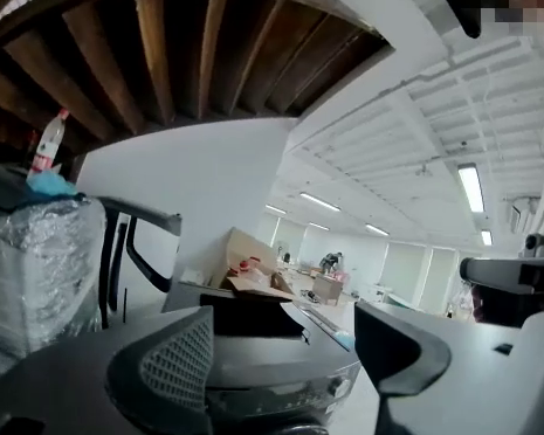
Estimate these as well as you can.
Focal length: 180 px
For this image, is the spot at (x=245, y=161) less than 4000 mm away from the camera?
Yes
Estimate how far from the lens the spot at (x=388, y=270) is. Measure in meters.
Relative to the camera, the spot at (x=388, y=270) sits at a depth of 5.100 m.
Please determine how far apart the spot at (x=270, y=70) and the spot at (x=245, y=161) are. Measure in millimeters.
Going straight from the spot at (x=270, y=70) to the spot at (x=245, y=161) covers 840 mm.
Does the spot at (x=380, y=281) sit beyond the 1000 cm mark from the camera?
No
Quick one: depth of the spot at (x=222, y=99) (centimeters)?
The spot at (x=222, y=99) sits 126.4 cm from the camera.
